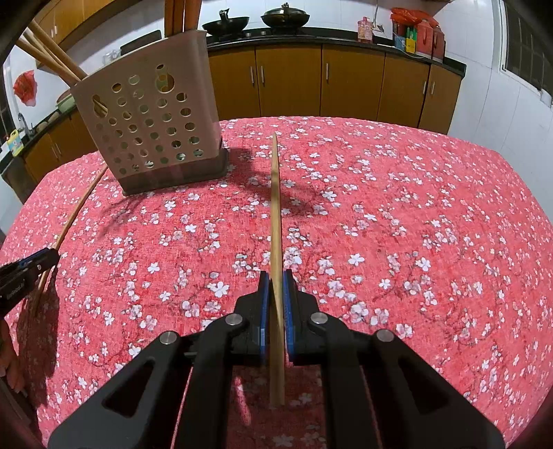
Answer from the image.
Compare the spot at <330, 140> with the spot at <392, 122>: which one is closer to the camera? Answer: The spot at <330, 140>
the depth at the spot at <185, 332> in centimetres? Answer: 10.7 centimeters
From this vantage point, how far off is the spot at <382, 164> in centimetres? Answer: 20.8 centimeters
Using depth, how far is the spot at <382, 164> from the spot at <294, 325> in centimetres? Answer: 20.0 centimeters
